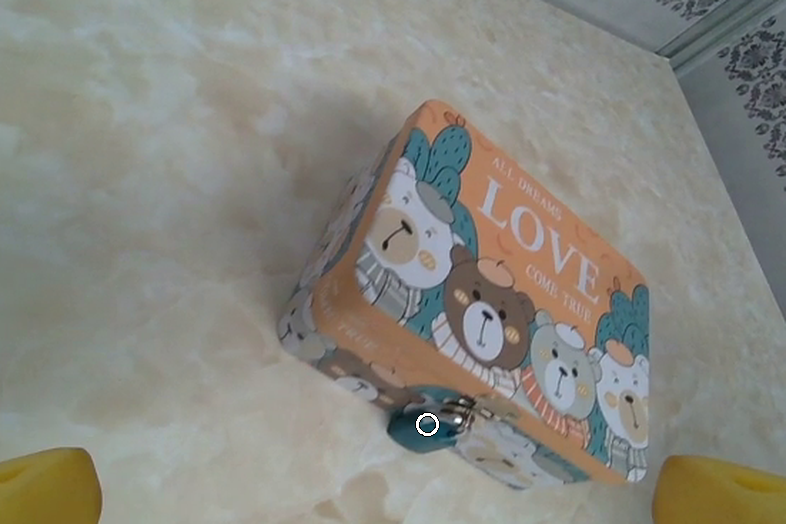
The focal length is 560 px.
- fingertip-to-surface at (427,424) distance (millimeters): 171
